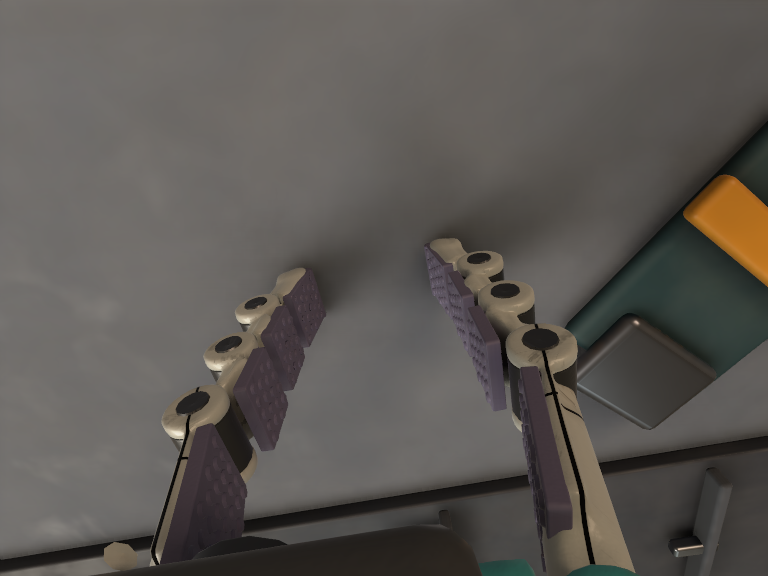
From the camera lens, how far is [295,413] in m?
0.20

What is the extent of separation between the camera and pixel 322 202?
0.495 feet

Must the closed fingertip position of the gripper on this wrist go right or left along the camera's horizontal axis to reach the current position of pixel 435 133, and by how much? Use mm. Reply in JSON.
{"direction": "right", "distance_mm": 22}

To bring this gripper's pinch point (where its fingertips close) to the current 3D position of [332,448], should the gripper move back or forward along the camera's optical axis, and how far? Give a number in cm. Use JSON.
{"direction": "forward", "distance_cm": 5.8}

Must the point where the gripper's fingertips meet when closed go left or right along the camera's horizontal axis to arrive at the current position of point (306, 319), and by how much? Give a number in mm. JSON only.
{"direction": "left", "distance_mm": 24}

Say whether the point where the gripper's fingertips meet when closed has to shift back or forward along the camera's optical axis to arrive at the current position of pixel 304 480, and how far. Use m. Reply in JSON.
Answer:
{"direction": "forward", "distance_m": 0.067}

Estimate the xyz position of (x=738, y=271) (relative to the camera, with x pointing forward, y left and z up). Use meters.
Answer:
(0.157, -0.136, 0.006)

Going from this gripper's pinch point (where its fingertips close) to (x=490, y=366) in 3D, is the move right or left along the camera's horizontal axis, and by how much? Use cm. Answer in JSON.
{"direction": "right", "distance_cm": 3.0}

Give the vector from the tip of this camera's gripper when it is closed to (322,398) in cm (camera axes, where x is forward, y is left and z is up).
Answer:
(4.3, 2.5, -4.8)

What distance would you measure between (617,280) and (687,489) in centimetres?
13.8

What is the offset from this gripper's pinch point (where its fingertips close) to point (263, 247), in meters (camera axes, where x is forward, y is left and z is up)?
(0.009, 0.042, 0.020)

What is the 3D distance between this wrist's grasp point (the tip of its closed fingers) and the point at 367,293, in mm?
19

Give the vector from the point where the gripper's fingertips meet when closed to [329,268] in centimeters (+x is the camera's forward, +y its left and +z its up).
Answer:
(1.3, 1.8, 1.2)

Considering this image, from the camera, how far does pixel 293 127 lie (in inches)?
5.48

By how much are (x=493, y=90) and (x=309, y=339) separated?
0.11m

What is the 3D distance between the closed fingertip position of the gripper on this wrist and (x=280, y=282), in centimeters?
3.5

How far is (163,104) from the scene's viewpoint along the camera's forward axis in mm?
135

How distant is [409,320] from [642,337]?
0.09 metres

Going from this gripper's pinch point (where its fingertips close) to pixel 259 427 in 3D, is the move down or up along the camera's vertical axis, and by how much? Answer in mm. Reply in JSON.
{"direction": "down", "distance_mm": 31}

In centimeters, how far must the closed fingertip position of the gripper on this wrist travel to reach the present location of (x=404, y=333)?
3.4
